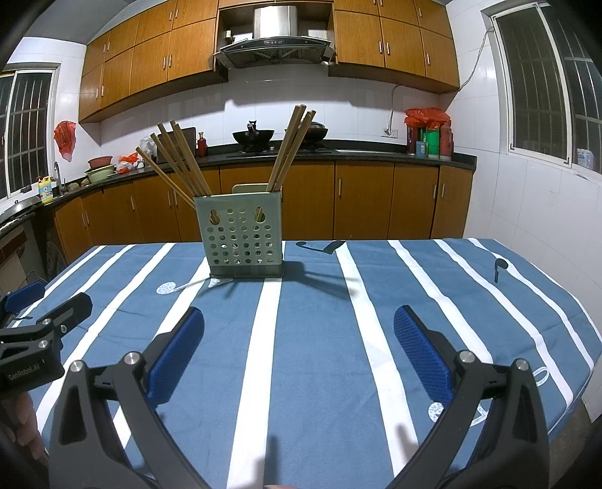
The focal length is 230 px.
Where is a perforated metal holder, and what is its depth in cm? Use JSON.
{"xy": [241, 223], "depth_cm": 33.8}
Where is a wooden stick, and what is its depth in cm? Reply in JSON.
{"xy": [310, 114], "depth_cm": 24.6}
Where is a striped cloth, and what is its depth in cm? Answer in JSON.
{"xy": [300, 388], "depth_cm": 19.6}
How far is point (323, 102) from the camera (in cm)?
173.1
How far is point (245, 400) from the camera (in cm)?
18.0
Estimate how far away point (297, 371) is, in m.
0.21
